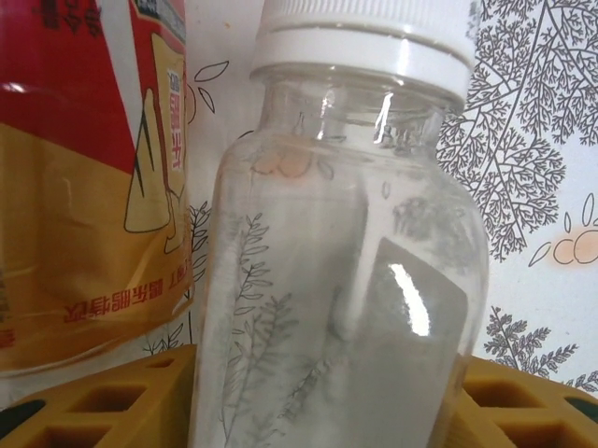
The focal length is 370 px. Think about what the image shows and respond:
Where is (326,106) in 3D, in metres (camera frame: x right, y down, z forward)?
(0.005, -0.020, 0.062)

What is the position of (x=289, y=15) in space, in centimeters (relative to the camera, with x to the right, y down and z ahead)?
(-0.1, -3.5, 6.0)

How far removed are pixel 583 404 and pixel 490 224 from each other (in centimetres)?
6.1

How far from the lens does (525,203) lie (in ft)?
0.367

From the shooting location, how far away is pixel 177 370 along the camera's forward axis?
7.5 cm

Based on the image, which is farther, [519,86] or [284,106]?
[519,86]

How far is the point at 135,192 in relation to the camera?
65mm

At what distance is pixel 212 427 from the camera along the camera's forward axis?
0.198 ft

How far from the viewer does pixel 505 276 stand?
0.383 ft

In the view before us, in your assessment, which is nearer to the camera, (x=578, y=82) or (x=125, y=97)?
(x=125, y=97)

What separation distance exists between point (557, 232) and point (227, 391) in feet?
0.363

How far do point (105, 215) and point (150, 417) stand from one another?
0.114ft

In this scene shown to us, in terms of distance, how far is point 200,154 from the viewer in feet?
0.348

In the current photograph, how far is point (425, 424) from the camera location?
0.058m

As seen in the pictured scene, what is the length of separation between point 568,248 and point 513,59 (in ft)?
0.201

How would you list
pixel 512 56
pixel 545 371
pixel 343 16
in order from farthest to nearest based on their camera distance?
pixel 545 371
pixel 512 56
pixel 343 16

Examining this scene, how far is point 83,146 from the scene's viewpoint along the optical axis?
0.055 m
